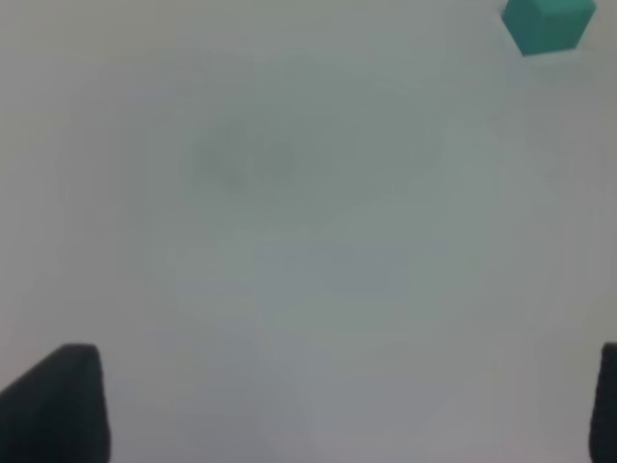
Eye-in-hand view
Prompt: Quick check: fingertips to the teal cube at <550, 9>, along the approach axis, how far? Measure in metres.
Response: About 0.380 metres.

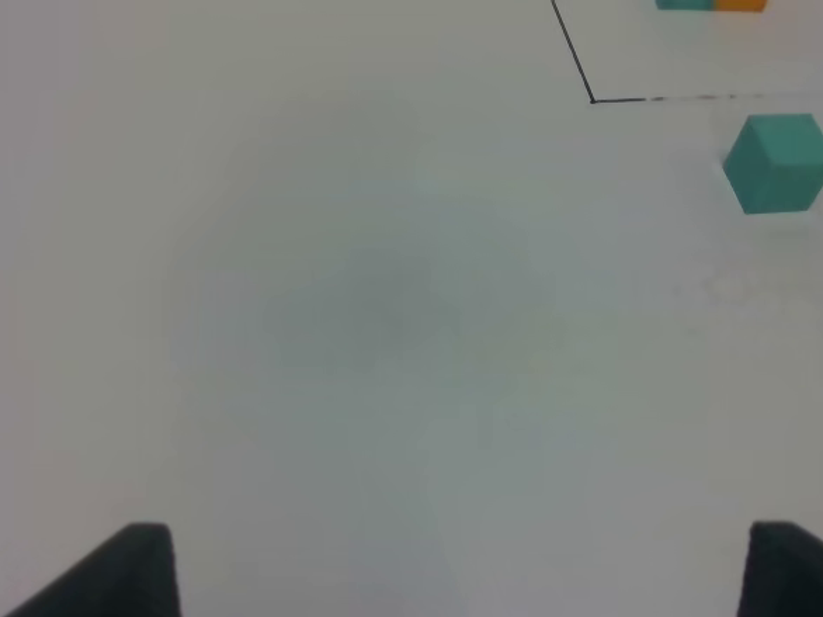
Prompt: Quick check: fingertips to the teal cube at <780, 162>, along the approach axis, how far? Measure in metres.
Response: About 0.366 metres.

